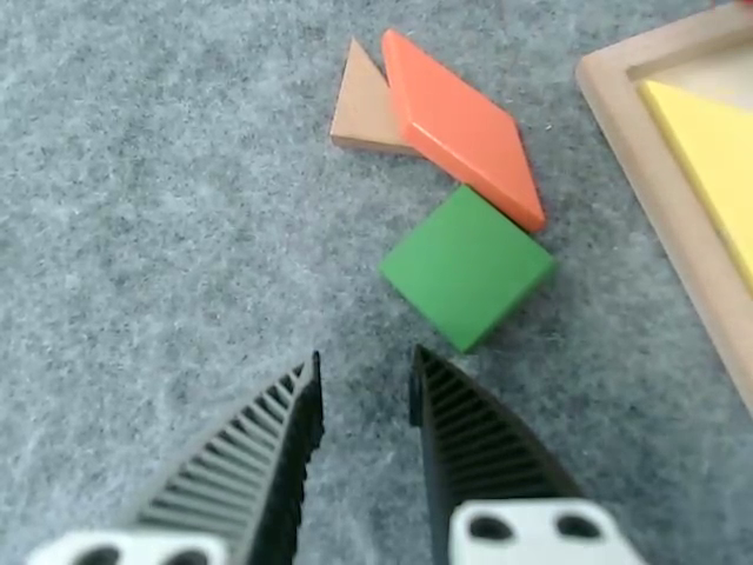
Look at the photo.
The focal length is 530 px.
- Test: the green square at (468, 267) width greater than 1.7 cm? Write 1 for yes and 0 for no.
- 1
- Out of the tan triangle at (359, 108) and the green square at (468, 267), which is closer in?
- Comparing the tan triangle at (359, 108) with the green square at (468, 267), the nearer to the camera is the green square.
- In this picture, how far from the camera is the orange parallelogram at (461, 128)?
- Relative to the camera, the orange parallelogram at (461, 128) sits at a depth of 14.9 cm.
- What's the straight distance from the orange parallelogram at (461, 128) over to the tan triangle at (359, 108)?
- In the real scene, the orange parallelogram at (461, 128) and the tan triangle at (359, 108) are separated by 3.2 cm, point to point.
